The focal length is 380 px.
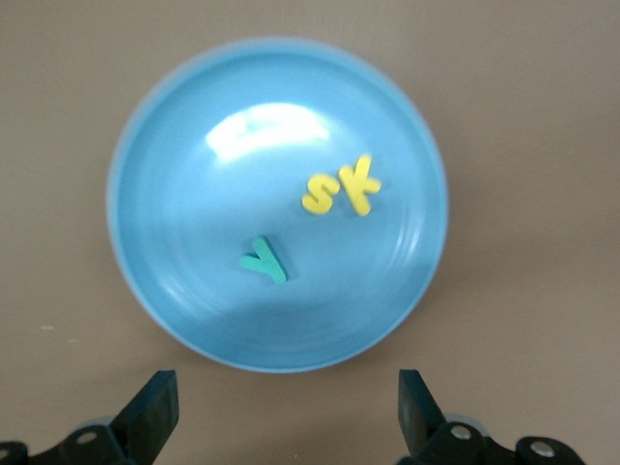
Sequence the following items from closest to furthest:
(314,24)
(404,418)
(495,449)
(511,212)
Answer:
1. (495,449)
2. (404,418)
3. (314,24)
4. (511,212)

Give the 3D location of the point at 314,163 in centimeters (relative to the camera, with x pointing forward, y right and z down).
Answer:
(23.4, 0.1, -4.6)

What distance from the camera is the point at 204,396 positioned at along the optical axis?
0.893 ft

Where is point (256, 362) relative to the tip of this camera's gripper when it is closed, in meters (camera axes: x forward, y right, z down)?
(0.080, -0.027, 0.020)

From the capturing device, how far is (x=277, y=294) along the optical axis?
25.1cm

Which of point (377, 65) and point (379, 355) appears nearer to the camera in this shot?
point (377, 65)

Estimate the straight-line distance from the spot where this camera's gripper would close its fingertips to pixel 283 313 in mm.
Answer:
90

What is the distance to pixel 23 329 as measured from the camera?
25.3 centimetres

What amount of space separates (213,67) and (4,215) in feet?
0.540

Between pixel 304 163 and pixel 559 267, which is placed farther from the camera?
pixel 559 267

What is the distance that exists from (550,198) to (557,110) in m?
0.057

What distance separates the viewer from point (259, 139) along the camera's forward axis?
22.9 cm

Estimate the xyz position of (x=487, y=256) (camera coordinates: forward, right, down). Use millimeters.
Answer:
(261, 122, 14)

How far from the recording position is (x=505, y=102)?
9.38 inches

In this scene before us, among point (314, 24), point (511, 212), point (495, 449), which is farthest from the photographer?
point (511, 212)

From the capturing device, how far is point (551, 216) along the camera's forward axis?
0.257m

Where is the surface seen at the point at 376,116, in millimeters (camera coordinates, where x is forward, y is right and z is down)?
(222, 37, -71)

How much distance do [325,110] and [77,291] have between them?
201mm

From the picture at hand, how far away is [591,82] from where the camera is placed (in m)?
0.239

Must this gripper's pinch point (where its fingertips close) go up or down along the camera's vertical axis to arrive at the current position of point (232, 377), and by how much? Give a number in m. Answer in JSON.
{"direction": "down", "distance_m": 0.039}

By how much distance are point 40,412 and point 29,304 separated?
0.271 feet

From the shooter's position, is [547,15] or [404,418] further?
[547,15]

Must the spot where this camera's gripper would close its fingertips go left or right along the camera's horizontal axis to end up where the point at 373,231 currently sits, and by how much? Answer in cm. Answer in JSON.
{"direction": "right", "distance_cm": 5.0}

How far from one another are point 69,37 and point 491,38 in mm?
252

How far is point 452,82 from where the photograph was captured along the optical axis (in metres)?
0.234

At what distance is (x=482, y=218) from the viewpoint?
0.836 ft

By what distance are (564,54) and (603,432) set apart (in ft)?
0.946
